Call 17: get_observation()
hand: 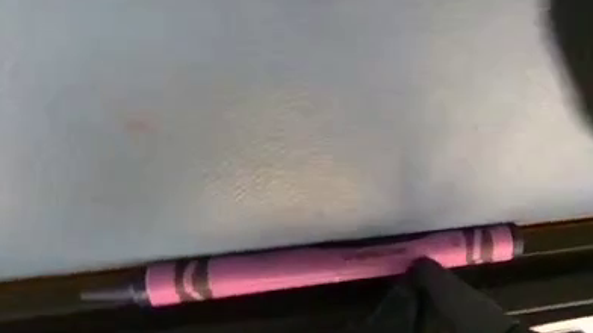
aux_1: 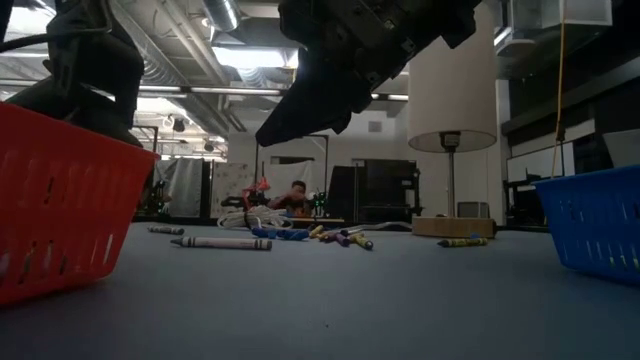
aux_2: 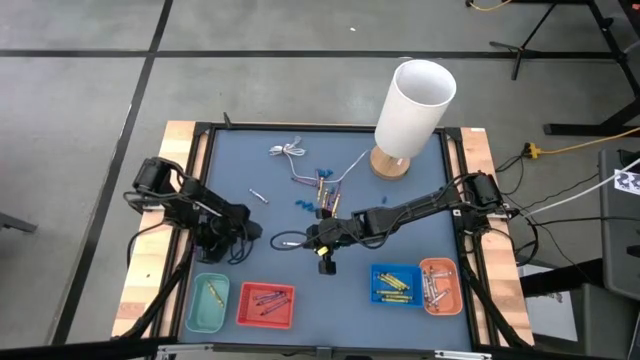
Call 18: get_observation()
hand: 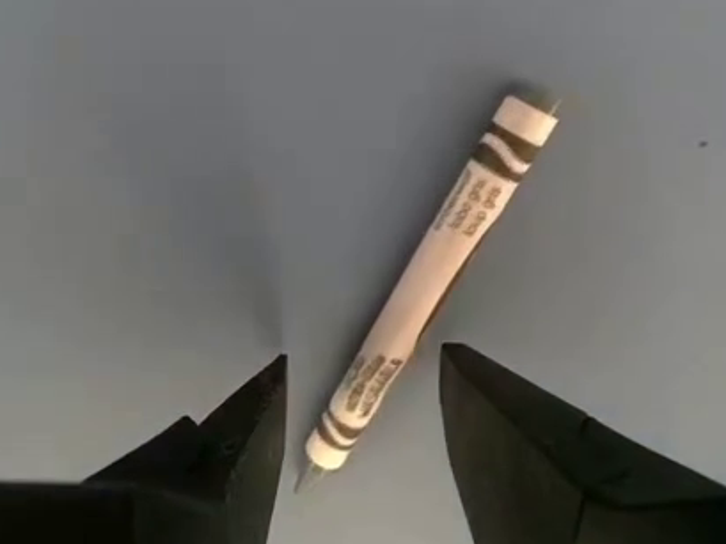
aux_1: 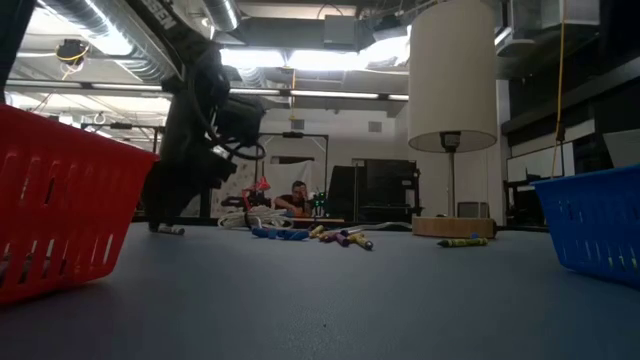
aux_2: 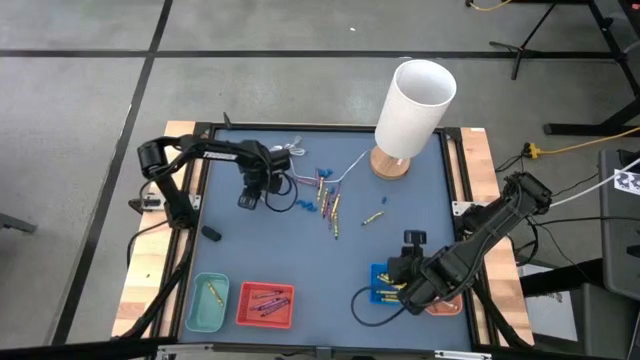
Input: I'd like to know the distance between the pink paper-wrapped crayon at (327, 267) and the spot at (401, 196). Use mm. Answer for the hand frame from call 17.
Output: 21 mm
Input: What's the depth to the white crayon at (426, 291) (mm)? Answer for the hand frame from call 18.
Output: 103 mm
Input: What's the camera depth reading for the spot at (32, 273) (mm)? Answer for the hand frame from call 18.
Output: 96 mm
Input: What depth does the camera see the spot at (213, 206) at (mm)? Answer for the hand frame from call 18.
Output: 95 mm
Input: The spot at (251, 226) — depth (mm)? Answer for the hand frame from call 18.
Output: 97 mm
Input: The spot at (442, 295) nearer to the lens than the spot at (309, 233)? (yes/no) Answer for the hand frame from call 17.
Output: yes
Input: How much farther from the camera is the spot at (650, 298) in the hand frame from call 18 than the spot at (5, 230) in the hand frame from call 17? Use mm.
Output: 25 mm
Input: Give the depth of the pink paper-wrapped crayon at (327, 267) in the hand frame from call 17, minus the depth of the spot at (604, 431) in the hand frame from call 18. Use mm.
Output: 25 mm
